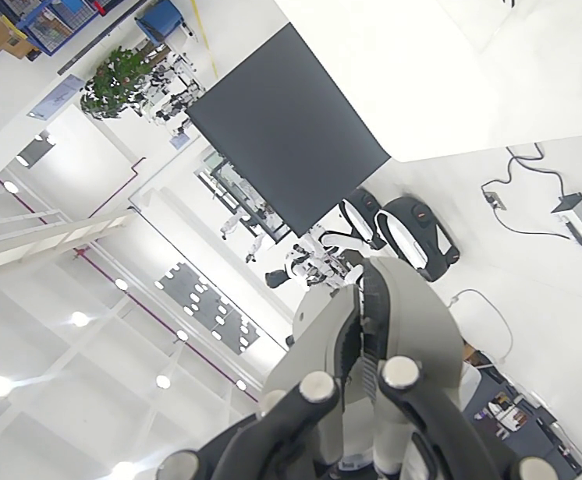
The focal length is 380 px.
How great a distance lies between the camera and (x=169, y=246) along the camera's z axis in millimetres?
6759

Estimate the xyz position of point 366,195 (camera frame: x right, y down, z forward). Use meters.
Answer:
(0.792, -0.427, 3.634)

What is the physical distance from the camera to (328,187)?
1.933 m

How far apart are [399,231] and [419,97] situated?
2372 millimetres

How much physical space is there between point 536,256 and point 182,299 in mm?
5991

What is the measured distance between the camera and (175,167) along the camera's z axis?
639.8 centimetres

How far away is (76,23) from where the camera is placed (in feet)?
13.878

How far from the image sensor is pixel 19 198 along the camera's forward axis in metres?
5.958

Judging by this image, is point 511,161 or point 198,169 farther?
point 198,169

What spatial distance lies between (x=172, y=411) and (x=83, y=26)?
4.960 metres

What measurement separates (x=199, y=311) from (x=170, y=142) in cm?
285.9

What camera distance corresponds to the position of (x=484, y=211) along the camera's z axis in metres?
2.091

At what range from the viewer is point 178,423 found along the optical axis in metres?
5.529

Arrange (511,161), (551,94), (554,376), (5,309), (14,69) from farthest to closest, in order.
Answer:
(5,309) > (14,69) > (554,376) > (511,161) > (551,94)

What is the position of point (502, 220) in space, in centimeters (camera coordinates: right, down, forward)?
(121.8, -11.8, 197.8)

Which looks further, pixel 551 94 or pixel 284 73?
pixel 284 73

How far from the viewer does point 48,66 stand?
161.65 inches

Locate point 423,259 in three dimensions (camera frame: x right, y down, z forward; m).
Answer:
(1.035, 0.145, 2.701)

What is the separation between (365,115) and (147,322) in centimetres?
667.1

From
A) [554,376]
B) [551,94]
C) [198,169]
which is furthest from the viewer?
[198,169]

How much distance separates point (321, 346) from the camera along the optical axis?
100mm

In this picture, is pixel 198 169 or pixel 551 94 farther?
pixel 198 169

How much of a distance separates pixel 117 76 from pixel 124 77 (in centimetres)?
8.4
